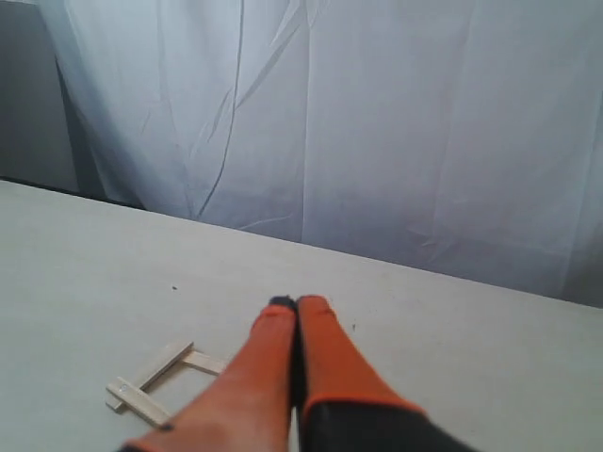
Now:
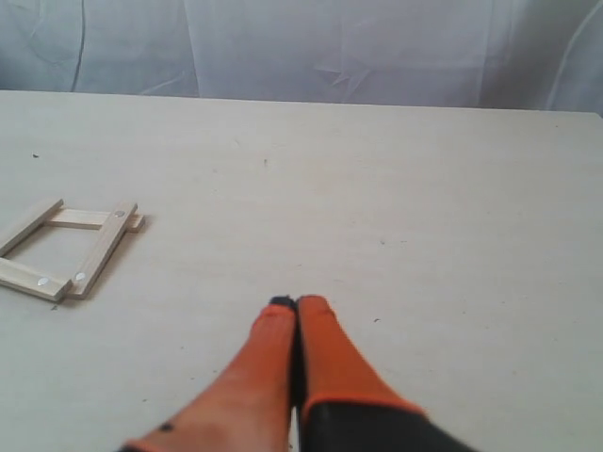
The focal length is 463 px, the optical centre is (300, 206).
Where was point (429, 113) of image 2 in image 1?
[510, 298]
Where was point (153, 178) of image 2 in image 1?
hidden
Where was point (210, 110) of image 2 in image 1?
[313, 262]
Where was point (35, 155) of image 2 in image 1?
[174, 287]
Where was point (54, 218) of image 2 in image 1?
[186, 359]
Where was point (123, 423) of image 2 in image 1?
out of view
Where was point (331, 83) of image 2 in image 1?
[420, 243]
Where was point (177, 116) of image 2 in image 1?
[285, 263]
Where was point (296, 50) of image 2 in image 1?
[393, 212]
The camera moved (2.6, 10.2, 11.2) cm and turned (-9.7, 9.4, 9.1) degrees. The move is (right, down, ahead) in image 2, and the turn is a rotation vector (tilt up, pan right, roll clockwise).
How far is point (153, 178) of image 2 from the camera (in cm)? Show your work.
Match in image 1: hidden, so can't triangulate
Estimated depth ≈ 50.5 cm
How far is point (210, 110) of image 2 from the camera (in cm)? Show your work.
Match in image 1: (313, 262)
Lens distortion: small
With the camera's turn undone = (313, 262) rotated by (9.7, -9.4, -9.1) degrees = (239, 187)
Disparity in y = 187 - 110 = 77 px
Pixels from centre = 187 - 206 = -19 px
Depth = (focal length × move down - pixels from centre × move ahead) / disparity = (463 × 10.2 - (-19) × 11.2) / 77 = (4722.6 - (-212.8)) / 77 = 4935.4 / 77 = 64.1 cm
